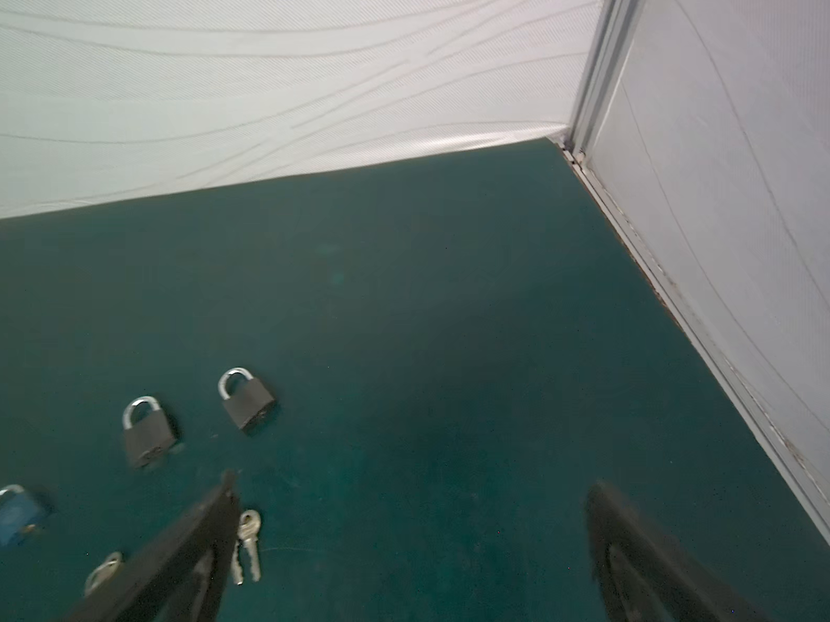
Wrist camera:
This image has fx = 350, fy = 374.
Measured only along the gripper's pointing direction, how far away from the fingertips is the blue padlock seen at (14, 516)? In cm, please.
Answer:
9.7 cm
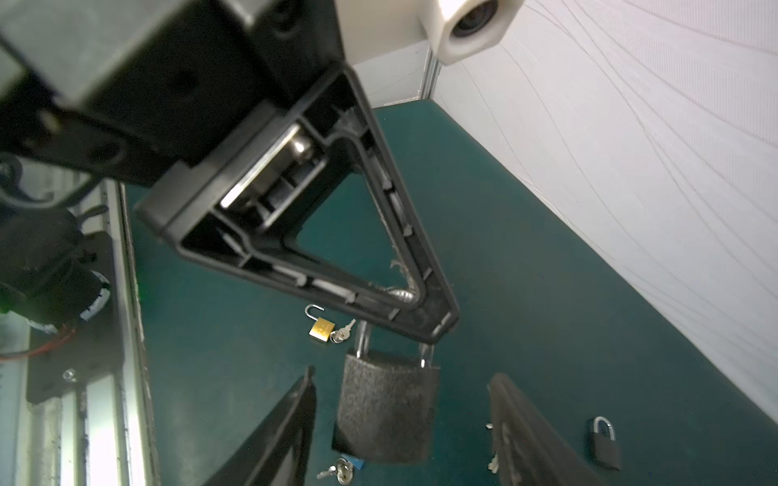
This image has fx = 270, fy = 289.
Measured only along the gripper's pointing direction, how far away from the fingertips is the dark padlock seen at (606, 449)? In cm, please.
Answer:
12.5 cm
